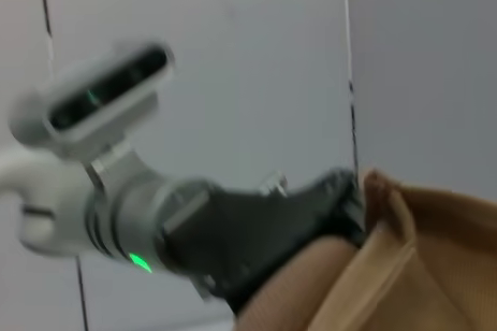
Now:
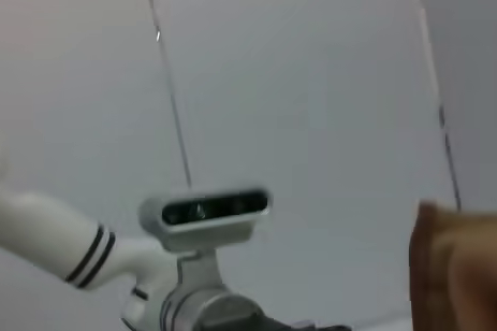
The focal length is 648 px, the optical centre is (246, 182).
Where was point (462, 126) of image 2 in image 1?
[372, 104]
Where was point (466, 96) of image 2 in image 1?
[379, 72]
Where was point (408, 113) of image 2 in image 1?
[318, 82]
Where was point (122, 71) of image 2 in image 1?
out of view
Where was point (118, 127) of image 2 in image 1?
out of view
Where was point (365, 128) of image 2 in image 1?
[270, 95]
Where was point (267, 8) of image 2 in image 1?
out of view
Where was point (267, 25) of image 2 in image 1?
out of view
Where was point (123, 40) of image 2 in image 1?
out of view
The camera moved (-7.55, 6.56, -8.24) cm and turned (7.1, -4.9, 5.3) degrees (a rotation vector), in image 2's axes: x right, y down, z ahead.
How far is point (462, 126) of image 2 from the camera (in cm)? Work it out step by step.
In image 1: (372, 104)
Lens distortion: small
With the camera's turn undone = (372, 104) rotated by (-7.1, 4.9, -5.3) degrees = (425, 170)
Shift in y = 170 - 126 = 44 px
Pixels from centre = 170 - 182 = -12 px
Depth = (focal length · move down - pixels from centre · move ahead) / shift = (648 · 6.56 - (-12) · (-8.24)) / 44 = (4250.88 - 98.88) / 44 = 4152 / 44 = 94.4 cm
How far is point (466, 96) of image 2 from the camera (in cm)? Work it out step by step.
In image 1: (379, 72)
Lens distortion: small
With the camera's turn undone = (379, 72) rotated by (-7.1, 4.9, -5.3) degrees = (428, 137)
Shift in y = 137 - 96 = 41 px
Pixels from centre = 137 - 182 = -45 px
Depth = (focal length · move down - pixels from centre · move ahead) / shift = (648 · 6.56 - (-45) · (-8.24)) / 41 = (4250.88 - 370.8) / 41 = 3880.08 / 41 = 94.6 cm
